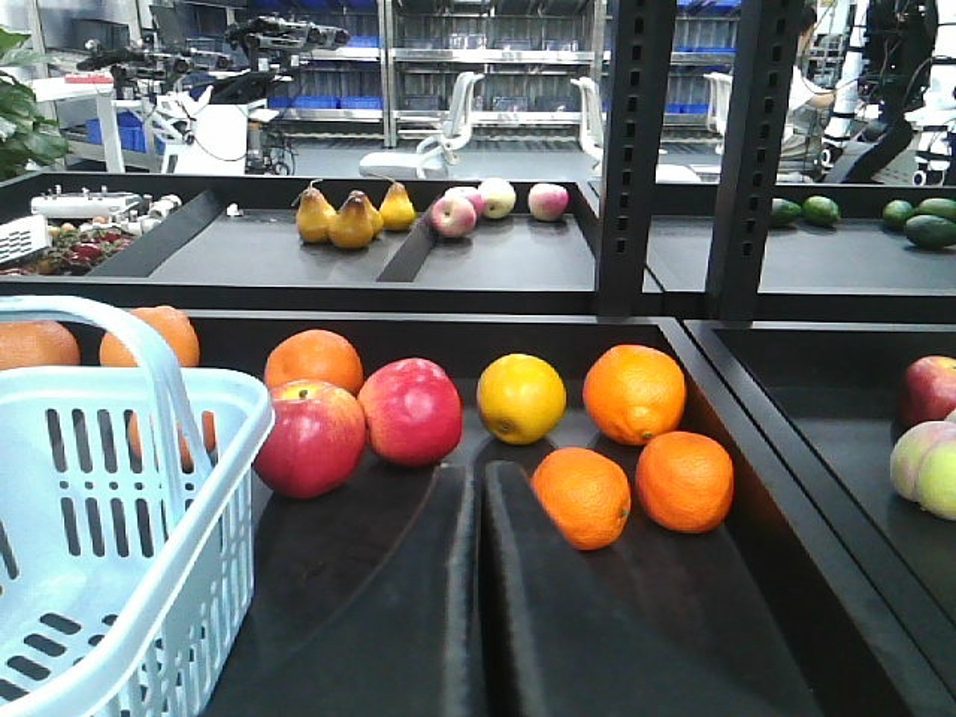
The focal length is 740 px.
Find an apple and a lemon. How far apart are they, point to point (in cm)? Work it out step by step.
Apple: at (410, 399), depth ≈ 62.3 cm
Lemon: at (523, 396), depth ≈ 67.6 cm
Difference across the image ≈ 9.8 cm
Depth difference = 67.6 - 62.3 = 5.3 cm
Total distance = √(difference across the image² + depth difference²) = √(9.8² + 5.3²) = 11.1 cm
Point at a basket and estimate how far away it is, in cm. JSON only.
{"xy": [127, 545], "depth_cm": 50.9}
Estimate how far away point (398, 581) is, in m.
0.082
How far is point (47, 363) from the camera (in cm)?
74.2
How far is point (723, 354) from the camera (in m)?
0.752
